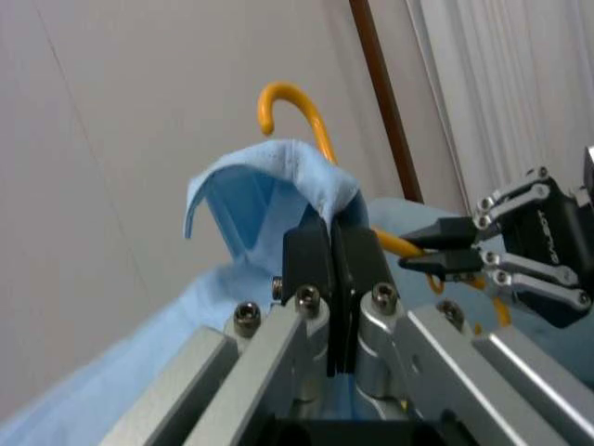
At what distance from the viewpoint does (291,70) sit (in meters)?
0.84

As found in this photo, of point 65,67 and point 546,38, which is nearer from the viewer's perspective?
point 65,67

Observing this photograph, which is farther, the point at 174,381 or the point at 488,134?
the point at 488,134

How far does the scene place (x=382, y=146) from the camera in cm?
100.7

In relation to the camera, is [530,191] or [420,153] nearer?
[530,191]

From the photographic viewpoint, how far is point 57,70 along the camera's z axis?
563 mm

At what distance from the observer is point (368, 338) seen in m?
0.10

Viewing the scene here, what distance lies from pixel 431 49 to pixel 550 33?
0.35m

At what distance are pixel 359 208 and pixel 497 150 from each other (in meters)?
1.17

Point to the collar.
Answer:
[249,200]

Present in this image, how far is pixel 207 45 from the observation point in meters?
0.72

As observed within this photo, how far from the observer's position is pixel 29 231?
53.0 cm

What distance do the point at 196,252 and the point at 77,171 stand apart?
253 millimetres

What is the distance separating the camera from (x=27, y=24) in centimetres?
54.9

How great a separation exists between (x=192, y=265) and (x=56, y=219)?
0.839 ft

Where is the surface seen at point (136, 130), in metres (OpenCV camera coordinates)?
(-0.328, -0.148, 0.630)

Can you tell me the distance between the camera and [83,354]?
563mm

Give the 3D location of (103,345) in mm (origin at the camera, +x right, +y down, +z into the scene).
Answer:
(-368, 175, 581)
